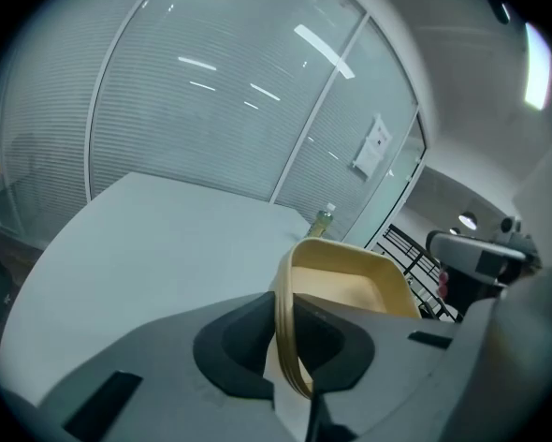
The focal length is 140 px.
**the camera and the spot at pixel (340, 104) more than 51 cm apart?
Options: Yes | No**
Yes

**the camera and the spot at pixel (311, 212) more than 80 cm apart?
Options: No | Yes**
Yes

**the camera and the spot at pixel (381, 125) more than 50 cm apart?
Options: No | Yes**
Yes

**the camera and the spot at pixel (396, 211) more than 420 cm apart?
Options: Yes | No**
No

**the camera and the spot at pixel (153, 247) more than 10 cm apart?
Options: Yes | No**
Yes

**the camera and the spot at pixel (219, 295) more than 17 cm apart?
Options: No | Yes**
Yes

